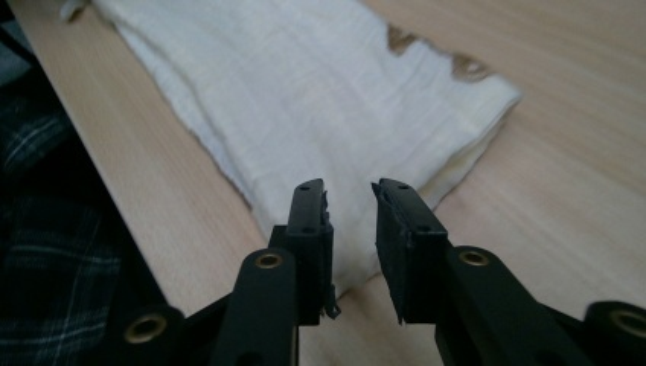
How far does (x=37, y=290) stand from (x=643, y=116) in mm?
336

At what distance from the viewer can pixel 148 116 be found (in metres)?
0.184

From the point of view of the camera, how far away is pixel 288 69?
18.9 centimetres

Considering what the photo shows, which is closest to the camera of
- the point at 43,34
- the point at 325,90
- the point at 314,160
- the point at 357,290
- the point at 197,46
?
the point at 357,290

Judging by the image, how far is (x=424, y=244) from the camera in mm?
71

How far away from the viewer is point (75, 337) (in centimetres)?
20.1

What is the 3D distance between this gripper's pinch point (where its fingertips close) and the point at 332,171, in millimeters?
43

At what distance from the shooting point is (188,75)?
0.643 ft

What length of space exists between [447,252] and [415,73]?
13.2 cm

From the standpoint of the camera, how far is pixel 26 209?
0.703 ft

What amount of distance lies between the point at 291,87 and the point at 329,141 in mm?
43

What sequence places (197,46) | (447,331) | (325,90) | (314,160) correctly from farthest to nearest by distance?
(197,46) → (325,90) → (314,160) → (447,331)

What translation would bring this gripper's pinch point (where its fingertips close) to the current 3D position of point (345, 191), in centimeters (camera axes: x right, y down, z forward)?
(0.1, -0.3, 2.8)

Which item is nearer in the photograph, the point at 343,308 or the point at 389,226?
the point at 389,226

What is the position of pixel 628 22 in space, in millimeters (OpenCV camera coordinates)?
(167, -87, 180)

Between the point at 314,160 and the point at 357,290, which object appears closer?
the point at 357,290

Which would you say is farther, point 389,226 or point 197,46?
point 197,46

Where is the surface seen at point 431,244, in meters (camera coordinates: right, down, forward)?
(0.024, 0.013, 0.071)

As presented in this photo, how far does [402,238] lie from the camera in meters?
0.074

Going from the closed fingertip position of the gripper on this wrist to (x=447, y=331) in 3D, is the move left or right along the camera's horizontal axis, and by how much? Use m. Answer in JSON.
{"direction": "right", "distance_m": 0.017}

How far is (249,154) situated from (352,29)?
10.3 centimetres

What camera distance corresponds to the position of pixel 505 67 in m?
0.174

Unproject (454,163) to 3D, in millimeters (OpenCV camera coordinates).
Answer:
(60, -8, 149)

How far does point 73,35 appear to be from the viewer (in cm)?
23.0

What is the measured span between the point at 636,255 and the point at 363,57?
0.494 ft

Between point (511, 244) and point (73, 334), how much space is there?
246mm

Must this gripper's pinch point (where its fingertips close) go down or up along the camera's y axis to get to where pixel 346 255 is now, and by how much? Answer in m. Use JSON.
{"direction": "down", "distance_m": 0.020}
